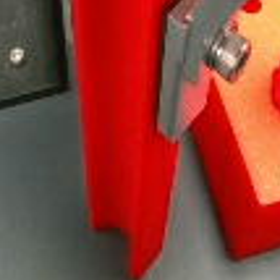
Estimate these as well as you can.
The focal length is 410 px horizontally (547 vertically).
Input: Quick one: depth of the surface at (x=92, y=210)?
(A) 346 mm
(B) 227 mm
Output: (B)
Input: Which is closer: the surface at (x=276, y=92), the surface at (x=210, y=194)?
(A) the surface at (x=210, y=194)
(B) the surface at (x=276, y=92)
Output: (B)
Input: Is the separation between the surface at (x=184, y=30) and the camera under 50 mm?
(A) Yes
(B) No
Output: (B)
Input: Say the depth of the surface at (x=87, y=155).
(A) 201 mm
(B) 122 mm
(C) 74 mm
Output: (A)
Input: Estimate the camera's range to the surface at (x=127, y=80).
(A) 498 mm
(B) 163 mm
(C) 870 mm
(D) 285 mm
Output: (B)
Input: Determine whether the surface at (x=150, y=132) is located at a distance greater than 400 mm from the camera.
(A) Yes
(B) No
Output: (B)
